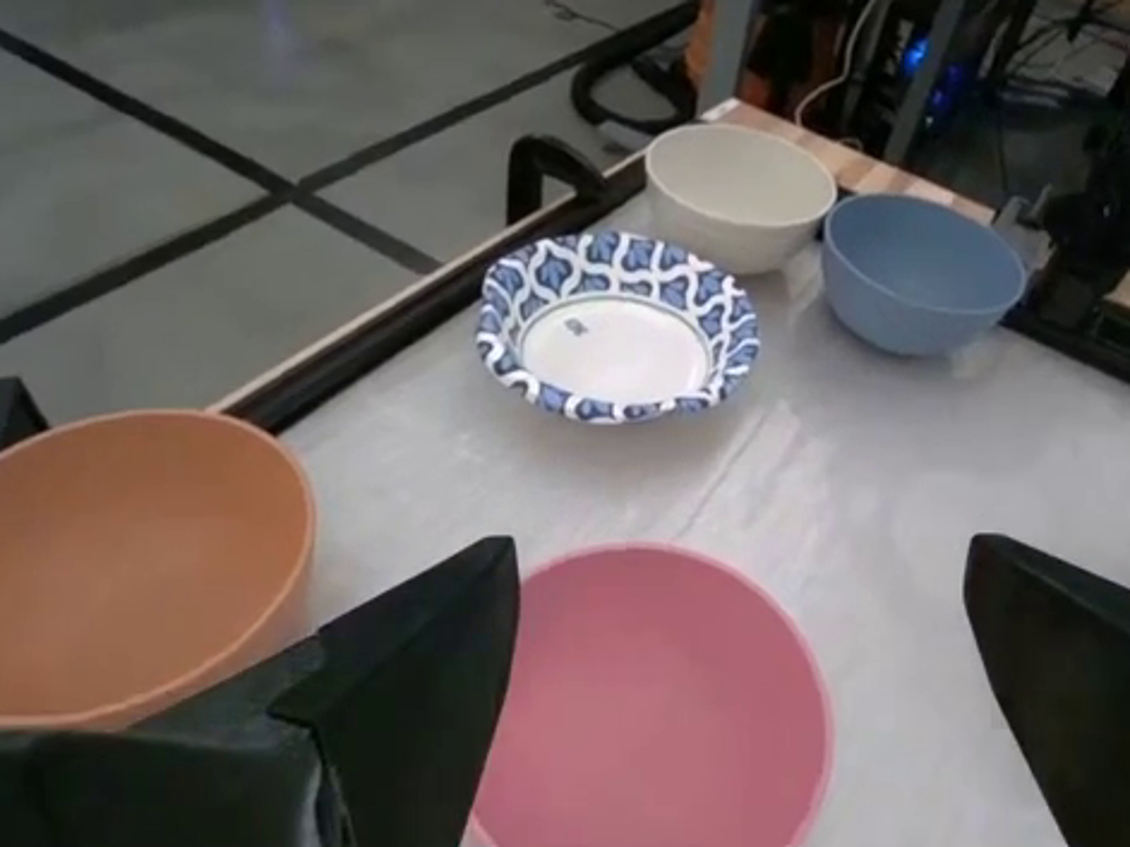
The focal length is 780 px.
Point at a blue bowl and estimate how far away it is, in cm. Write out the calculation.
Position in the image: (922, 272)
Opposite edges: (824, 274), (1025, 274)
Size in the image = 1025 - 824 = 201 px
Actual size ≈ 15.8 cm
Depth = focal length · actual size / size in the image = 780 · 15.8 / 201 = 61.3 cm
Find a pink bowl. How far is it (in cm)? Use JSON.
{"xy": [660, 740], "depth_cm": 34.7}
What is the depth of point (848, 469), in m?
0.512
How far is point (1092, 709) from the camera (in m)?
0.079
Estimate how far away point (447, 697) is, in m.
0.081
